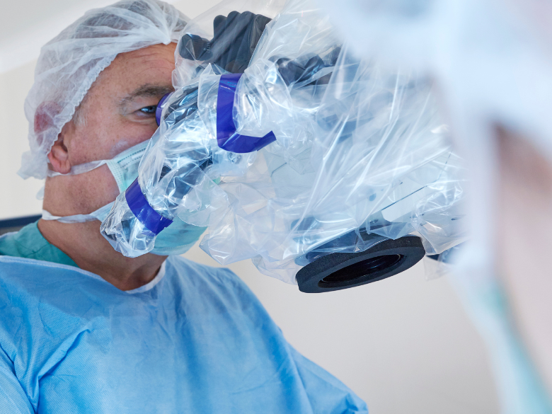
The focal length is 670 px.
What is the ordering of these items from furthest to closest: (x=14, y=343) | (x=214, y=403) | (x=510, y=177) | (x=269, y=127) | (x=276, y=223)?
(x=214, y=403) > (x=14, y=343) > (x=276, y=223) > (x=269, y=127) > (x=510, y=177)

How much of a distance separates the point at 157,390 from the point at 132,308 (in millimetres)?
147

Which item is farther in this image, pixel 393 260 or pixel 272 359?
pixel 272 359

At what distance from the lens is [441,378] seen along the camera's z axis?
164 cm

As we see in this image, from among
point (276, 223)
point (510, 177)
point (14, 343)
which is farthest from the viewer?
point (14, 343)

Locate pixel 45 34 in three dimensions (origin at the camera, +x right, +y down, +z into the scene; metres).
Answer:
(-0.84, -0.64, 2.36)

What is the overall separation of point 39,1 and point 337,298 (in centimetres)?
139

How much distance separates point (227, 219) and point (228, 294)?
0.59 meters

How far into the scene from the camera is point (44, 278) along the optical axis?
1.06 m

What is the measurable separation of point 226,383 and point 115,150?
1.46 ft

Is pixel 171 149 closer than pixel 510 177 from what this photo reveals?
No

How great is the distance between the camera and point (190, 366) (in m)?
1.14

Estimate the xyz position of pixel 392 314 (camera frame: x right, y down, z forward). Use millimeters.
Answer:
(275, 263, 1717)

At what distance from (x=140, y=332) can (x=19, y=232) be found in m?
0.32

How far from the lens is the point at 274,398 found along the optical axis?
4.04 feet

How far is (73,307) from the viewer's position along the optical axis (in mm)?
1031

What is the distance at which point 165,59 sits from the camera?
3.68ft

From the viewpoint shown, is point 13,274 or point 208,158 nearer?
point 208,158

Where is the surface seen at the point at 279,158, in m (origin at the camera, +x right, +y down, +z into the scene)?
(0.00, -0.05, 0.72)

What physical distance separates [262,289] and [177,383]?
0.87 meters

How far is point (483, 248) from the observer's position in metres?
0.34

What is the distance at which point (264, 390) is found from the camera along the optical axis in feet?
4.01

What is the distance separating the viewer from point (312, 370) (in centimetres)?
139
